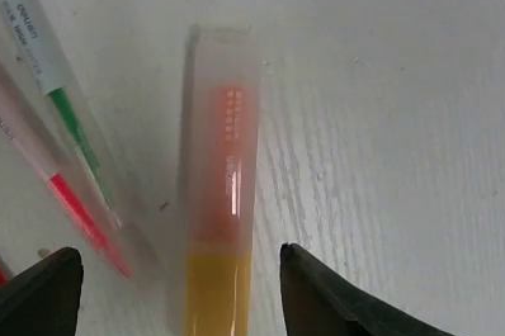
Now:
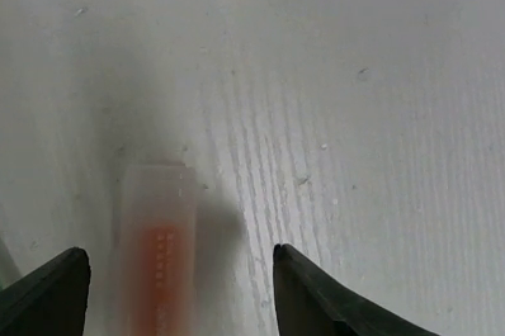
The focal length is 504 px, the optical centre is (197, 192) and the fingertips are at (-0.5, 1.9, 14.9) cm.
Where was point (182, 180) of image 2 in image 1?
[249, 47]
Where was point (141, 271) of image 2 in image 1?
[212, 126]
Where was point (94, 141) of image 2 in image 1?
[170, 16]
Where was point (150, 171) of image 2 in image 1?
[220, 38]
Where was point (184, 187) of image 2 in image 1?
[251, 53]
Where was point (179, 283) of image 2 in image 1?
[247, 137]
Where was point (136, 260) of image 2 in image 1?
[207, 117]
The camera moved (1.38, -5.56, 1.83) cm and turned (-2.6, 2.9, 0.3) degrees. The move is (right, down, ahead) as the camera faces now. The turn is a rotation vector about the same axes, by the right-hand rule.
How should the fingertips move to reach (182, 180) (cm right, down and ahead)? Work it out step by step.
In image 1: (249, 47)
Lens distortion: small
Corrected for the turn = (249, 47) rotated by (2.6, -2.9, -0.3) degrees = (223, 22)
Disparity in y = 22 - 180 = -158 px
Pixels from centre = 22 - 192 = -170 px
Depth = (focal length * move down - pixels from centre * move ahead) / disparity = (504 * (-5.56) - (-170) * 1.83) / (-158) = (-2802.24 - (-311.1)) / (-158) = -2491.14 / (-158) = 15.8 cm
Right of the camera = (x - centre x) * depth / focal length = (182 - 197) * 15.8 / 504 = -0.5 cm
Down from the camera = (y - centre y) * depth / focal length = (180 - 192) * 15.8 / 504 = -0.4 cm
Offset = (right, down, depth) - fingertips = (-0.5, -0.4, 15.8) - (-0.5, 1.9, 14.9) = (0.0, -2.3, 0.9) cm
Is that point where the fingertips would close? no
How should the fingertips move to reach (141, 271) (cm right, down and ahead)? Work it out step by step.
In image 1: (212, 126)
Lens distortion: small
Corrected for the turn = (212, 126) rotated by (2.6, -2.9, -0.3) degrees = (186, 103)
Disparity in y = 103 - 271 = -168 px
Pixels from centre = 103 - 192 = -89 px
Depth = (focal length * move down - pixels from centre * move ahead) / disparity = (504 * (-5.56) - (-89) * 1.83) / (-168) = (-2802.24 - (-162.87)) / (-168) = -2639.37 / (-168) = 15.7 cm
Right of the camera = (x - centre x) * depth / focal length = (141 - 197) * 15.7 / 504 = -1.7 cm
Down from the camera = (y - centre y) * depth / focal length = (271 - 192) * 15.7 / 504 = 2.5 cm
Offset = (right, down, depth) - fingertips = (-1.7, 2.5, 15.7) - (-0.5, 1.9, 14.9) = (-1.2, 0.6, 0.8) cm
Is that point where the fingertips would close? yes
